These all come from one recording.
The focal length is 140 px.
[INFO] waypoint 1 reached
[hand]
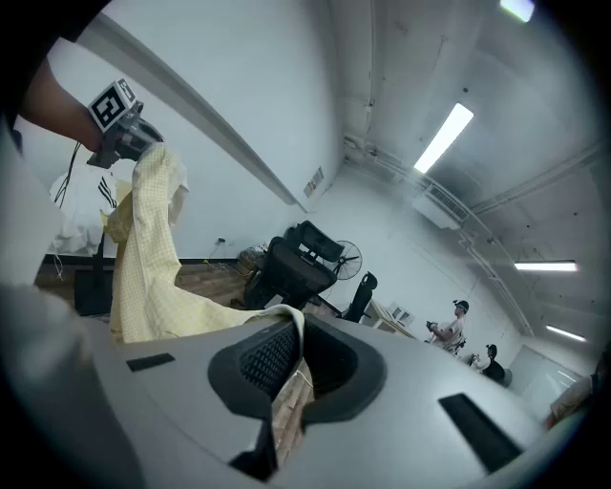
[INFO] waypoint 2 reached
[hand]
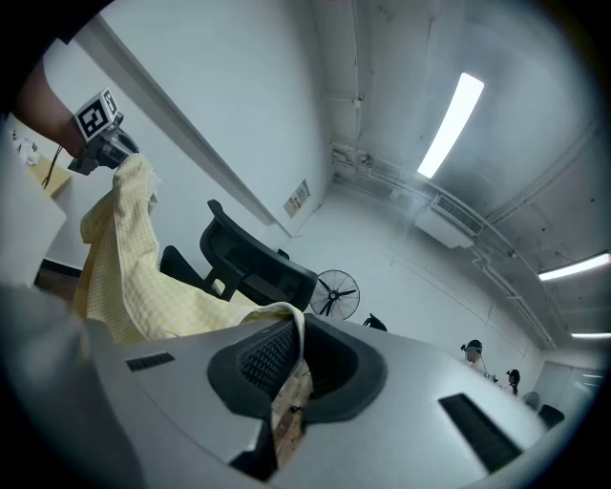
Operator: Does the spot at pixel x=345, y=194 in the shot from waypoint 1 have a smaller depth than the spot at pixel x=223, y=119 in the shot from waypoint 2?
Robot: no
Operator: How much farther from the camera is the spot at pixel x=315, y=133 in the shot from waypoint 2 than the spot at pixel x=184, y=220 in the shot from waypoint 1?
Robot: 0.54 m
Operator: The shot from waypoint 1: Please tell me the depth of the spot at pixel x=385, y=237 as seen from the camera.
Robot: 2.94 m
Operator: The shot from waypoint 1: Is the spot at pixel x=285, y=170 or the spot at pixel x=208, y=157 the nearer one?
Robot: the spot at pixel x=208, y=157
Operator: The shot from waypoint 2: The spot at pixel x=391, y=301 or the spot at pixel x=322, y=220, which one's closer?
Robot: the spot at pixel x=391, y=301
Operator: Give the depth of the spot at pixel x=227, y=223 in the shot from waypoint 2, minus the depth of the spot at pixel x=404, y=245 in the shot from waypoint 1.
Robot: -2.56 m
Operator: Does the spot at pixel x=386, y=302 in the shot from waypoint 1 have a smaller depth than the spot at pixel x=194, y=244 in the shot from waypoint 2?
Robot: no
